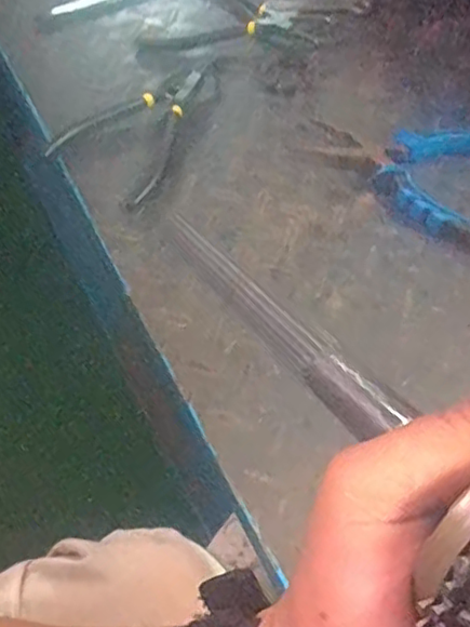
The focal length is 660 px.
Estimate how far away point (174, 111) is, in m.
0.503
